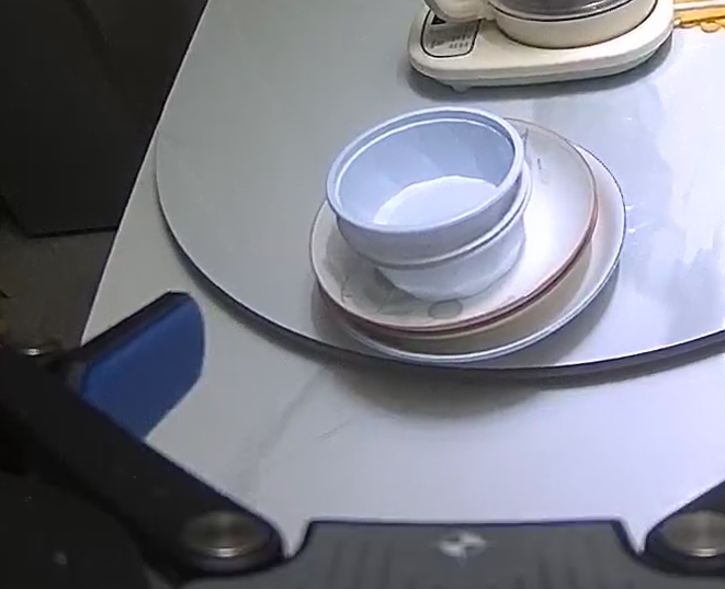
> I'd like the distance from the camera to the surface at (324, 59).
Maybe 79.6 cm.
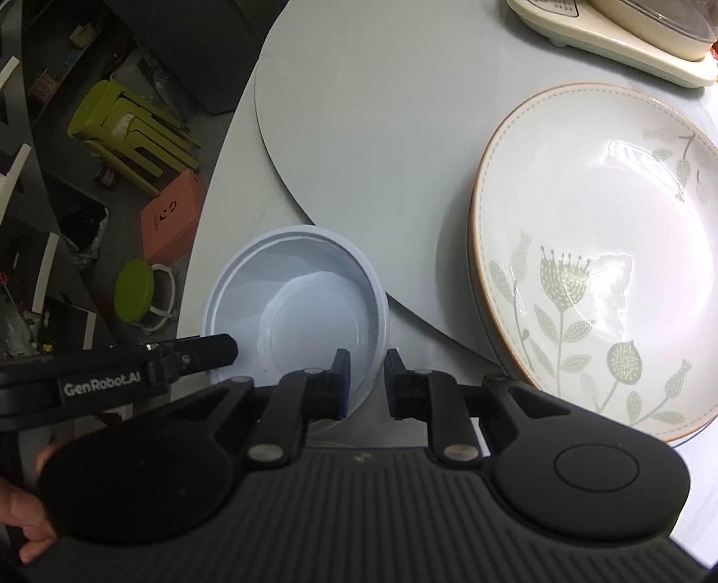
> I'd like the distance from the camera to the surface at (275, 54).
Maybe 30.1 cm.
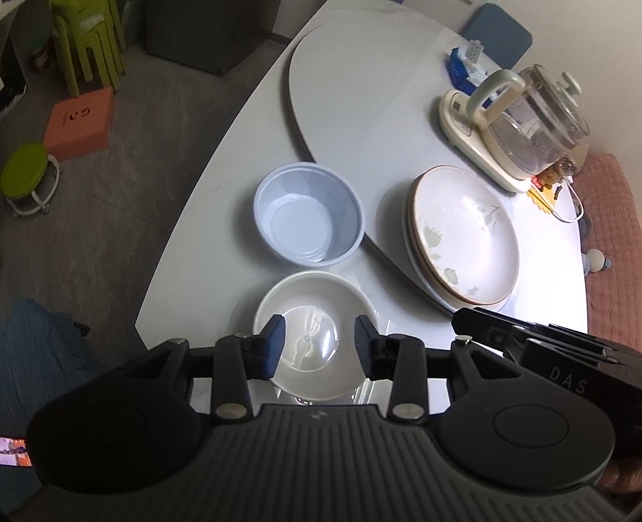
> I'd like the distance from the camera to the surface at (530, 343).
Maybe 11.5 cm.
